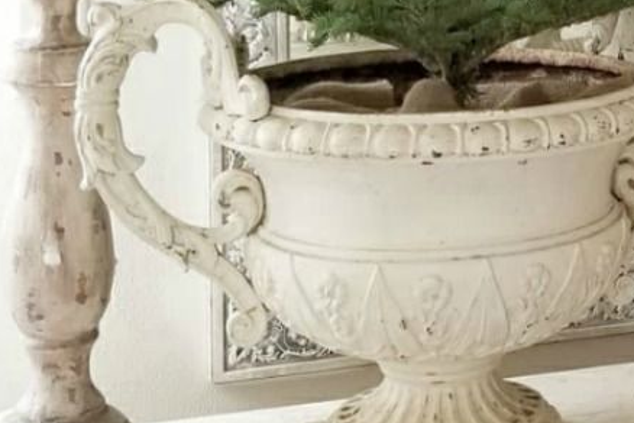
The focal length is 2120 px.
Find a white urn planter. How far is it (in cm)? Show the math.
Location: (419, 246)
Endpoints: (89, 177), (615, 281)
Span in pixels = sqrt((615 - 89)^2 + (281 - 177)^2) = 536 px
True span: about 43.5 cm
Depth = focal length * true span / span in pixels = 2120 * 43.5 / 536 = 172.1 cm
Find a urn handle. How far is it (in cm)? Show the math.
Location: (125, 165)
Endpoints: (128, 6), (235, 342)
Span in pixels = sqrt((235 - 128)^2 + (342 - 6)^2) = 353 px
True span: about 28.6 cm
Depth = focal length * true span / span in pixels = 2120 * 28.6 / 353 = 171.8 cm
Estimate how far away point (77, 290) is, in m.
1.801
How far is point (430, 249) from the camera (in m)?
1.687
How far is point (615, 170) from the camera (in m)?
1.793
